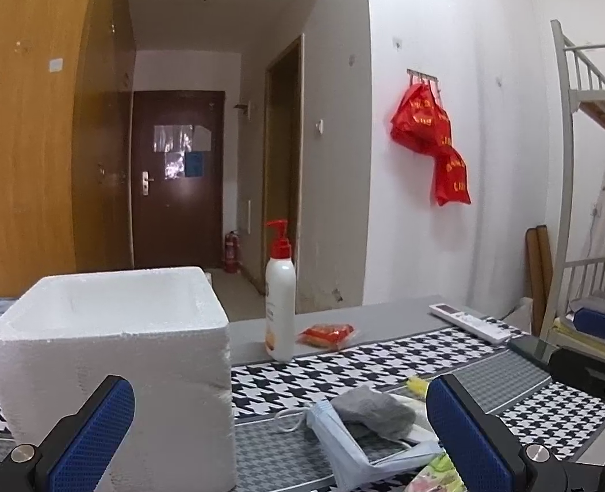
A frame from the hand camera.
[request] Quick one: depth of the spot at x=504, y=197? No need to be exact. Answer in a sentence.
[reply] The z-distance from the camera to the spot at x=504, y=197 is 6 feet.
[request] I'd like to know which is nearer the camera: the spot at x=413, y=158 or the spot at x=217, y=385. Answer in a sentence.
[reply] Comparing how far the spot at x=413, y=158 and the spot at x=217, y=385 are from the camera, the nearer is the spot at x=217, y=385.
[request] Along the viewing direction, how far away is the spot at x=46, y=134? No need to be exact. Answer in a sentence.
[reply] The spot at x=46, y=134 has a depth from the camera of 4 feet.
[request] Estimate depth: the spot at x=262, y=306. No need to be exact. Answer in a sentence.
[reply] Relative to the camera, the spot at x=262, y=306 sits at a depth of 9 feet.
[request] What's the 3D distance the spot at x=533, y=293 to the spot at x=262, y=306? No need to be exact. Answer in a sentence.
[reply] The distance from the spot at x=533, y=293 to the spot at x=262, y=306 is 7 feet.
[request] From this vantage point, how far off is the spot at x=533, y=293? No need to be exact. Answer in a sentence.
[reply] From the lens, the spot at x=533, y=293 is about 7 feet away.
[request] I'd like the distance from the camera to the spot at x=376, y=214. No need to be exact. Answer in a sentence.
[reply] The depth at the spot at x=376, y=214 is 5 feet.
